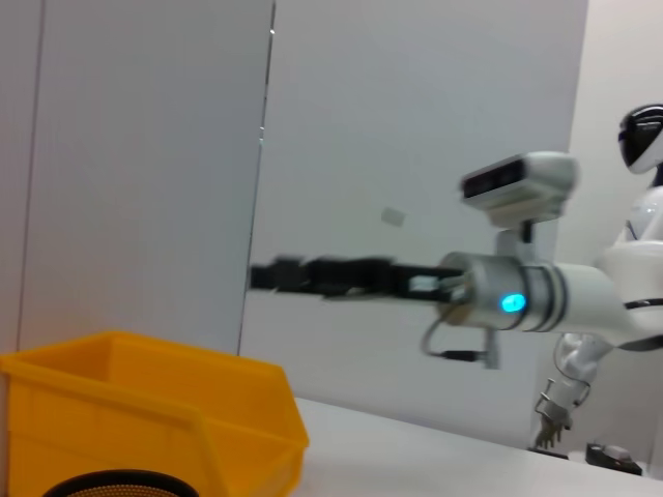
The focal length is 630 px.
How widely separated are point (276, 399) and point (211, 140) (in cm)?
34.2

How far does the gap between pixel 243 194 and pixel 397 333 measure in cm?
28.0

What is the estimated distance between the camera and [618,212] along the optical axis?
2.237 m

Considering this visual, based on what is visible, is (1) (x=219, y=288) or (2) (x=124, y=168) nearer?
(2) (x=124, y=168)

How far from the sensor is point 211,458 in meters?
0.437

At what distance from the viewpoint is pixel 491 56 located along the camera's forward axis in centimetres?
78.5

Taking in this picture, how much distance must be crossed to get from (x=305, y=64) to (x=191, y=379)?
0.461m

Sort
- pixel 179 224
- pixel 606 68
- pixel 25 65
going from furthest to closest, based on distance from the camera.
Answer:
pixel 606 68, pixel 179 224, pixel 25 65

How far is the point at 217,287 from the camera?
2.709 feet

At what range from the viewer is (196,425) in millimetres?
438

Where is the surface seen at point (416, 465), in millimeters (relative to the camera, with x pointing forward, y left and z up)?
(686, -99, -232)

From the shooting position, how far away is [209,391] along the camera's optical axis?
580 mm

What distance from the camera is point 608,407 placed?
2.362 meters

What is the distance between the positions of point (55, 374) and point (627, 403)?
232.8 centimetres

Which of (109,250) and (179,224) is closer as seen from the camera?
(109,250)

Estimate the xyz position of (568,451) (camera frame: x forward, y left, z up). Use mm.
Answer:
(2403, -916, -757)

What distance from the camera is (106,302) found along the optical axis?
0.616 meters

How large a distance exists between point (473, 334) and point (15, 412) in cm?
53.1

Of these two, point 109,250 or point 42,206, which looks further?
point 109,250

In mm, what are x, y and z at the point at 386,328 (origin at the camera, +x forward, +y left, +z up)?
(840, -83, -103)

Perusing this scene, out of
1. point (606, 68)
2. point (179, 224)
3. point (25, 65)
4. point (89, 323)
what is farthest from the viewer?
point (606, 68)

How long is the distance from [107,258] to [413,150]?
0.409 meters

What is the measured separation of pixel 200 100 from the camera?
28.35 inches
